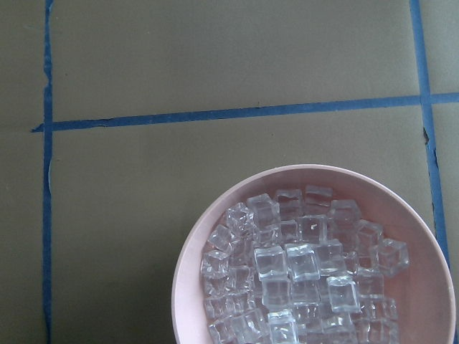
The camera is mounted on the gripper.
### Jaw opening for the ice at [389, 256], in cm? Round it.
A gripper closing on the ice at [389, 256] needs an opening of about 3 cm.

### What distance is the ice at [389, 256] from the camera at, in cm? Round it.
The camera sees the ice at [389, 256] at a depth of 27 cm.

